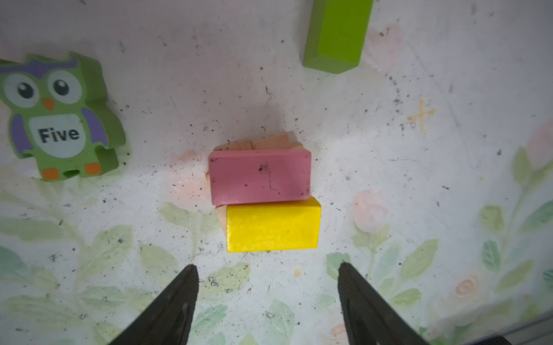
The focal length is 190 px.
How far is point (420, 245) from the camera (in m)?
0.200
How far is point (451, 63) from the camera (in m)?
0.160
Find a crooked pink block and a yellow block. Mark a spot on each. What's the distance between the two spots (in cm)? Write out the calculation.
Crooked pink block: pixel (252, 176), depth ≈ 11.3 cm
Yellow block: pixel (268, 225), depth ≈ 12.0 cm
Offset across the image ≈ 3.0 cm
Depth offset = 12.0 - 11.3 = 0.7 cm
Total distance = √(offset across the image² + depth offset²) = √(3.0² + 0.7²) = 3.1 cm
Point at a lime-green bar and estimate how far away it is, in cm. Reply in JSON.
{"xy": [338, 23], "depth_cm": 11.4}
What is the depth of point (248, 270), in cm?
18.1
